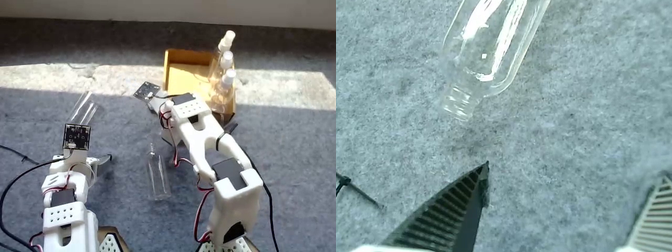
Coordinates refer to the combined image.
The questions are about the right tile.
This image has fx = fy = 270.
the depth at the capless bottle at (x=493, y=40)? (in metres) 0.172m or so.
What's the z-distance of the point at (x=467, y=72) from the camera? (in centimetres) The depth is 17.1cm.
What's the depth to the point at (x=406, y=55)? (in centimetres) 18.9cm from the camera.
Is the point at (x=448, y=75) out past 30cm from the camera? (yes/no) no
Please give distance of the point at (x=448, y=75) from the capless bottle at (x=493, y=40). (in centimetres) That's roughly 3.6cm.
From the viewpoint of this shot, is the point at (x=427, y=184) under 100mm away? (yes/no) no
